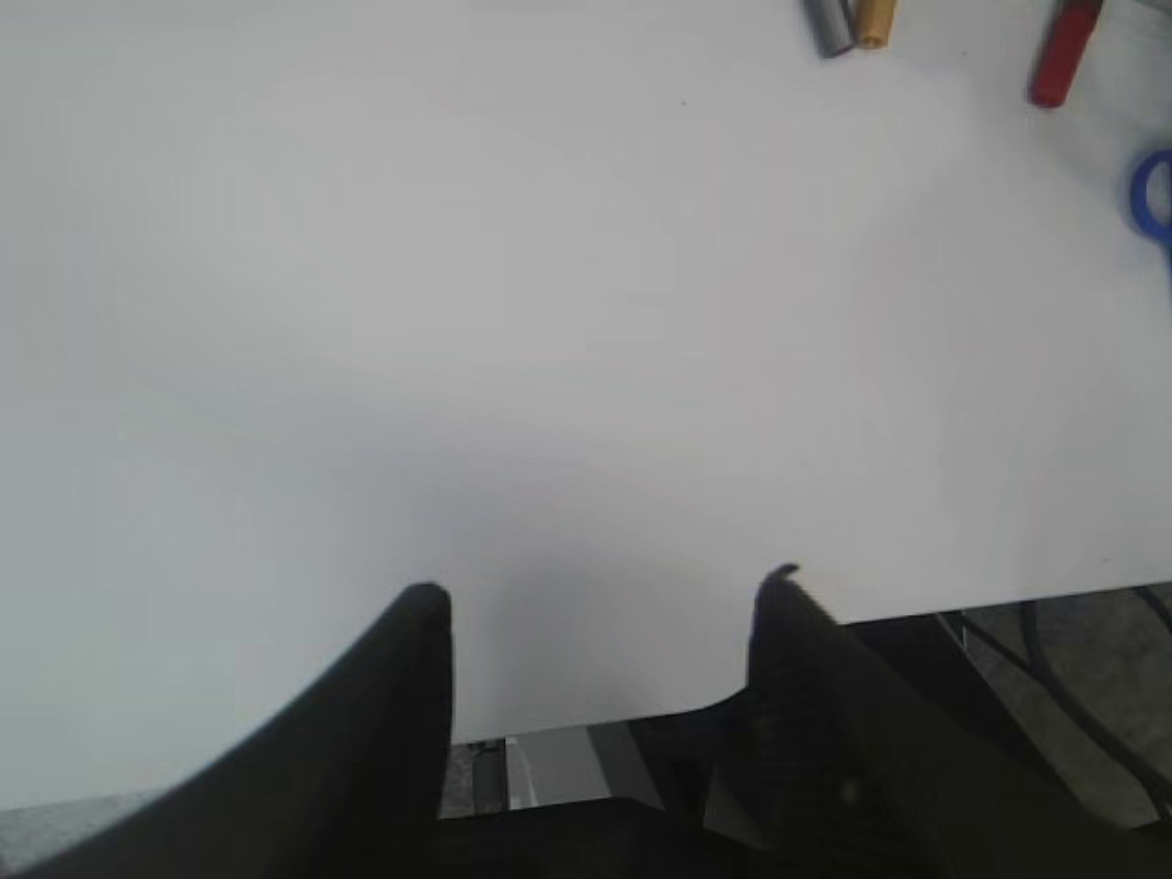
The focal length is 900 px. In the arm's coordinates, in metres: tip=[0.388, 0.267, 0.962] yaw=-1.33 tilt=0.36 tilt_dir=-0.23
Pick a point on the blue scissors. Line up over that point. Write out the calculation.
Blue scissors: at (1149, 224)
Where the gripper would land: (498, 472)
Error right in the image ≈ 0.252 m
Error up in the image ≈ 0.095 m
Image right, in the arm's axes = (cos(yaw), sin(yaw)) = (cos(-1.33), sin(-1.33)) = (0.238, -0.971)
Image up, in the arm's axes = (-sin(yaw), cos(yaw)) = (0.971, 0.238)
Move = error right × image right + error up × image up = 0.252 × (0.238, -0.971) + 0.095 × (0.971, 0.238) = (0.152, -0.222) m
Target = tip + move = (0.388, 0.267) + (0.152, -0.222) = (0.540, 0.045) m
Length of the move = √(0.152² + (-0.222)²) = 0.269 m
Lined up already (within 0.02 m)? 0.269 ≥ 0.02, so no
